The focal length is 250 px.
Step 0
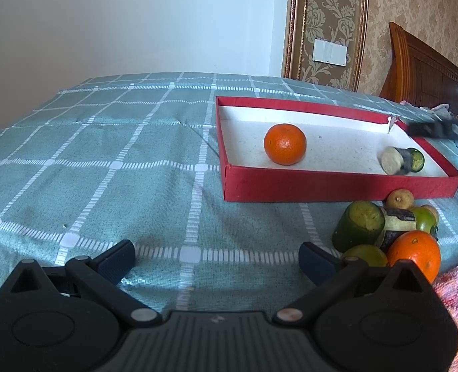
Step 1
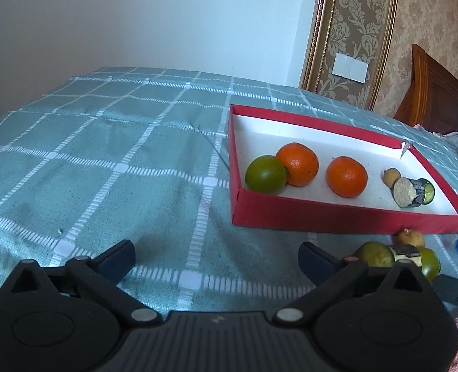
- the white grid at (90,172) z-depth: 0.21 m
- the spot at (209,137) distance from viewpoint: 0.30 m
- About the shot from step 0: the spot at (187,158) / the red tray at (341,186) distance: 0.15 m
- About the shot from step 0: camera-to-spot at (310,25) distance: 0.73 m
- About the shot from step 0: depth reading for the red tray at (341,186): 0.19 m
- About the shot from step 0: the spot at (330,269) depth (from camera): 0.10 m
